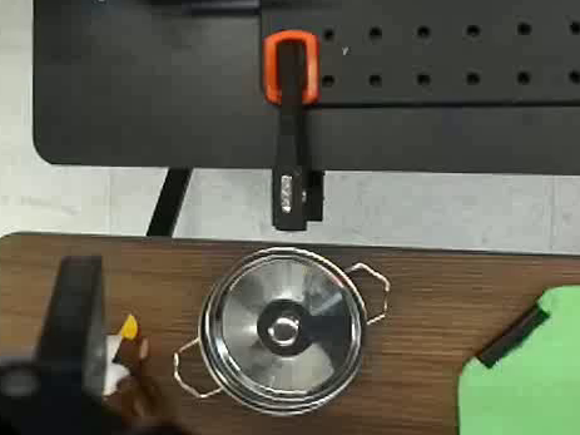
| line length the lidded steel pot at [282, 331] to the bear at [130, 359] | 0.11m |
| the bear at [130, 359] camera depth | 0.60m |
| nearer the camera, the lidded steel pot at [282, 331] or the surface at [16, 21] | The lidded steel pot at [282, 331] |
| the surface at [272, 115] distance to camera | 0.53m |
